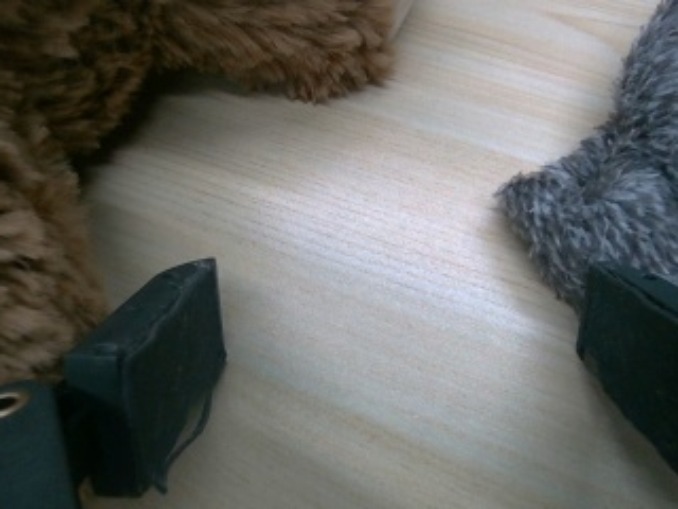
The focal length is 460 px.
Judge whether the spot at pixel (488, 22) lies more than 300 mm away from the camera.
No
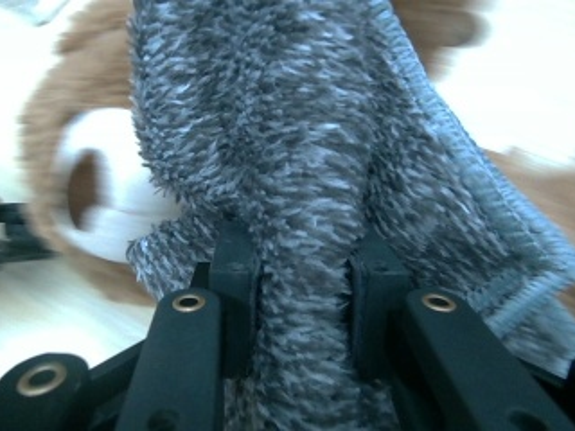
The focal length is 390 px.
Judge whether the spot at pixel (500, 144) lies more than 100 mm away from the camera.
Yes
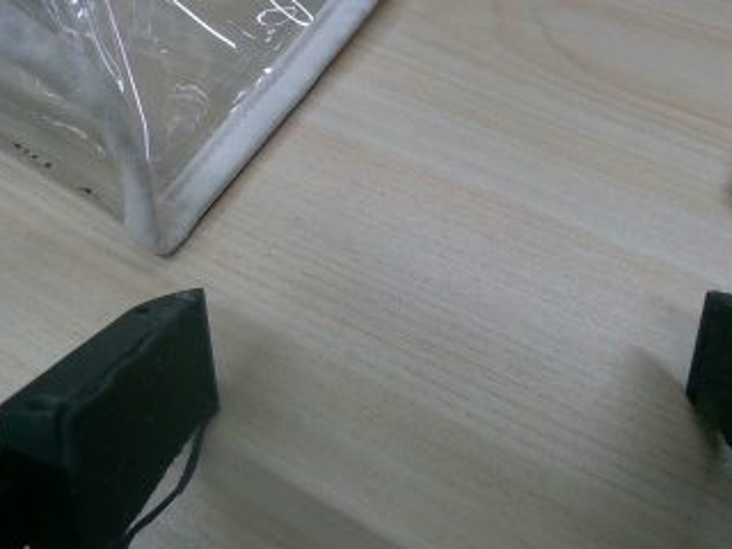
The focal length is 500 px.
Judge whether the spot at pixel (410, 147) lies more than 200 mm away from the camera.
No
